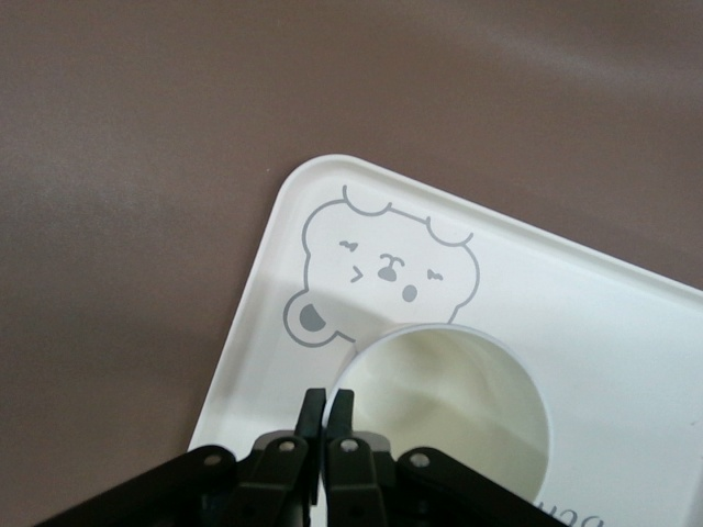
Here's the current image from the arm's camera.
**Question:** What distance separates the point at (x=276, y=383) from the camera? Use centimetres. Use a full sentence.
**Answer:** Relative to the camera, the point at (x=276, y=383) sits at a depth of 23.1cm.

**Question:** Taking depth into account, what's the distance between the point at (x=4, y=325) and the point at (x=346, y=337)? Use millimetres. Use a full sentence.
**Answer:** From the point at (x=4, y=325) to the point at (x=346, y=337) it is 178mm.

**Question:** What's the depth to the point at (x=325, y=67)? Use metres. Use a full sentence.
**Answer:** Relative to the camera, the point at (x=325, y=67) sits at a depth of 0.235m.

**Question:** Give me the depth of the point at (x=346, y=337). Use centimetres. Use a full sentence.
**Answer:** The point at (x=346, y=337) sits 23.5cm from the camera.

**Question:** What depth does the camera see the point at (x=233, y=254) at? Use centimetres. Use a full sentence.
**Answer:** Measured from the camera, the point at (x=233, y=254) is 23.1cm away.

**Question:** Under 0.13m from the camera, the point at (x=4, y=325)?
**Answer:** no

